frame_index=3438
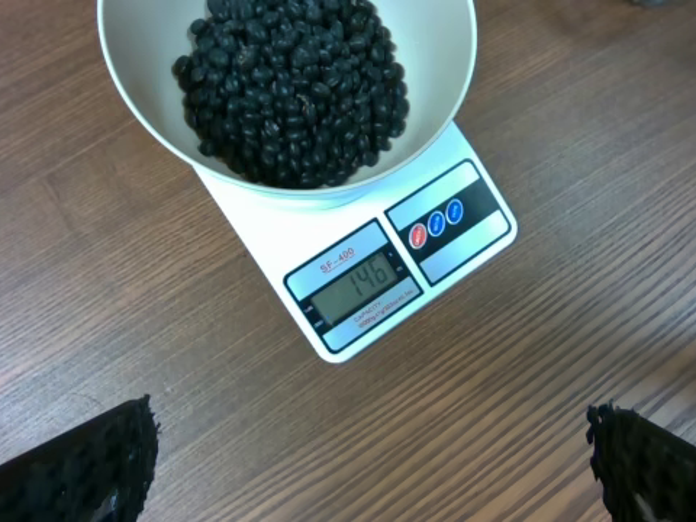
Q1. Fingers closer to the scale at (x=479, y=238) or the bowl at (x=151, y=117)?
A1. bowl

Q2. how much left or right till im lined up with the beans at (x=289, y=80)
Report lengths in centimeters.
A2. 5.1 left

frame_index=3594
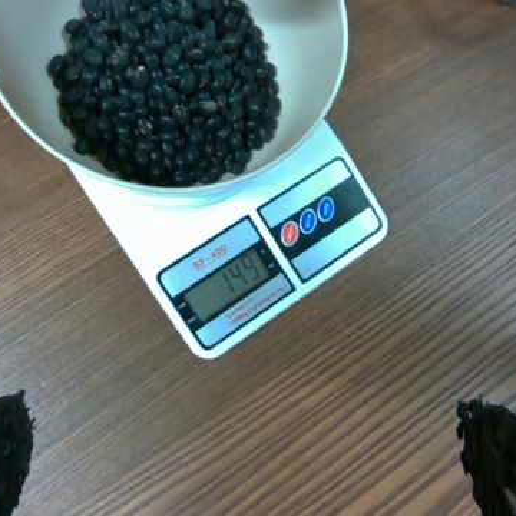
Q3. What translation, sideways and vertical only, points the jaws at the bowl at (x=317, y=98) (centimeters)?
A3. 3.0 right / 4.2 up

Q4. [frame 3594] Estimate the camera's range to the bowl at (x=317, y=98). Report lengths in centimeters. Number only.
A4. 23.3

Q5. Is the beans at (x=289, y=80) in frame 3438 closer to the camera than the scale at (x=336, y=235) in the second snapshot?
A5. Yes

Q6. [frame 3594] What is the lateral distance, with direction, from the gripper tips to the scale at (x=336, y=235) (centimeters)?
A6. 5.0 right

